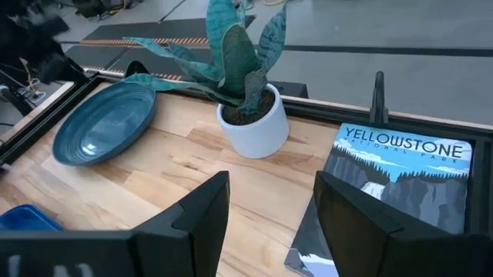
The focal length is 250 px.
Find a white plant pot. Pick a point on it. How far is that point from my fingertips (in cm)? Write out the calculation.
Where the fingertips would meet: pixel (273, 184), depth ≈ 10.9 cm
White plant pot: pixel (257, 138), depth ≈ 36.2 cm
Forward = object depth − fingertip depth = 36.2 − 10.9 = 25.3 cm
Right of the fingertips ≈ 0.2 cm
Down from the fingertips ≈ -2.3 cm
Straight-line distance = √(forward² + right² + down²) = √(25.3² + 0.2² + (-2.3)²) = 25.4 cm
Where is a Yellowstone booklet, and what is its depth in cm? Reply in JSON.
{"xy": [408, 168], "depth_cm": 31.4}
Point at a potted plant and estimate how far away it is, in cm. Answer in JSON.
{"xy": [232, 80], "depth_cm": 27.6}
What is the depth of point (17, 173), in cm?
57.8
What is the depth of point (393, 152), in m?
0.331
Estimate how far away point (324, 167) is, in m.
0.352
